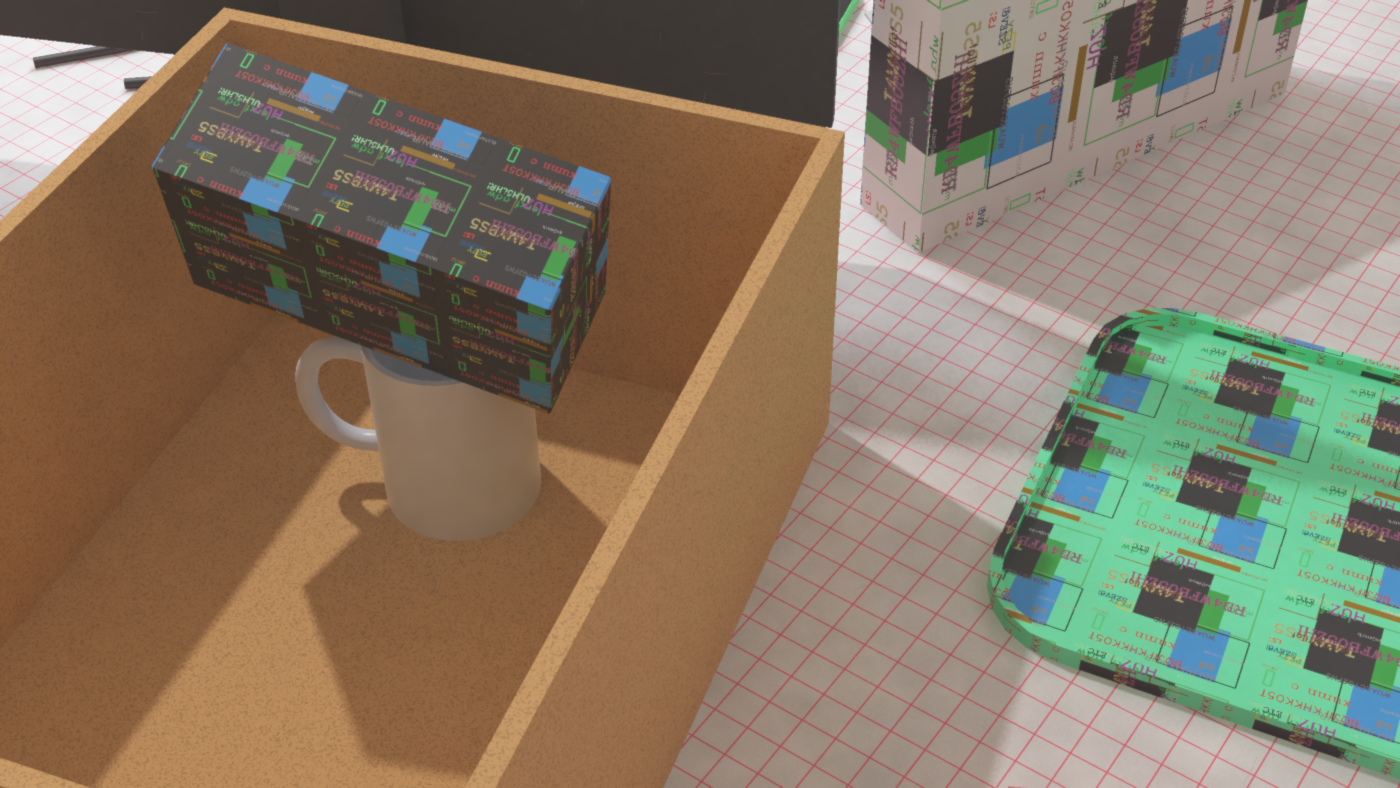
What's the camera's distance to the mug located at [434, 443]?
Answer:
79.1 centimeters
distance from camera to the box located at [387, 225]?
Answer:
69.5 centimeters
How much distance separates the camera from the spot at [788, 29]?
Answer:
90.8 centimeters
Does the gap between the lens and the spot at [856, 41] exceed 200 centimeters? Answer yes or no.
Answer:
no
Camera distance of the spot at [8, 273]?
Answer:
73.4 centimeters
Between the mug located at [434, 443] and the box located at [387, 225], how far is it?
Answer:
12.8 centimeters
Is the spot at [318, 786] nearer than 110 centimeters to the camera or not? Answer yes or no.
Answer:
yes
